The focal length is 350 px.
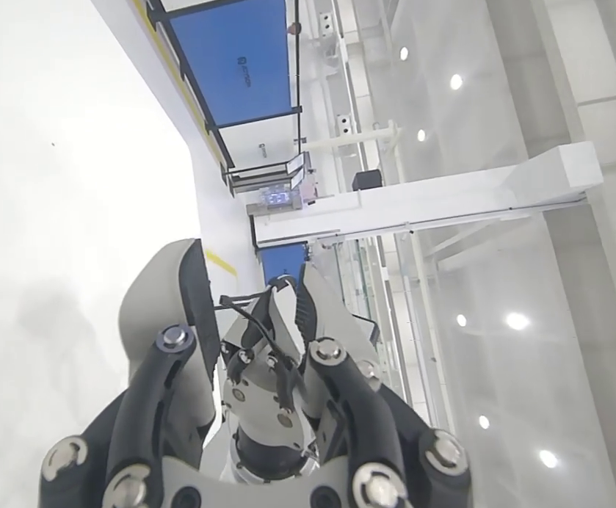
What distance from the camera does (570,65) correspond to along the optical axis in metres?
2.760

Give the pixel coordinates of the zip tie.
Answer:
(241, 299)

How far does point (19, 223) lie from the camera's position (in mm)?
213

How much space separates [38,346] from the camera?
21.1cm

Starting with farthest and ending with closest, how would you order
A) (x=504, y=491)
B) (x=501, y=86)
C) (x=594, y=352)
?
(x=504, y=491), (x=501, y=86), (x=594, y=352)

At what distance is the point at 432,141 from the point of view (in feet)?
14.667

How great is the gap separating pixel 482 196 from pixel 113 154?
3.340 m

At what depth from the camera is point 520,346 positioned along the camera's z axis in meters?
3.587

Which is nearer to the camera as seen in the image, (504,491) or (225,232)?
(225,232)

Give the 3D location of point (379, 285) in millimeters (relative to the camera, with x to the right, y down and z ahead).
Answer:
(1016, 465, 5071)

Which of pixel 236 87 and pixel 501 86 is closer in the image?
pixel 236 87

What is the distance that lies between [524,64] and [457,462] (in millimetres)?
4070

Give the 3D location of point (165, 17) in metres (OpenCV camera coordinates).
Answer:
(-0.868, -1.443, 1.956)

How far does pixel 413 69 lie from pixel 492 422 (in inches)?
172.27

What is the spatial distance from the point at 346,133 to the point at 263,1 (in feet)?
9.333

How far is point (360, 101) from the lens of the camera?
5.181m

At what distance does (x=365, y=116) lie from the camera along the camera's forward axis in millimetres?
5173

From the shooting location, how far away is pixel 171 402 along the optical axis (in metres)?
0.080
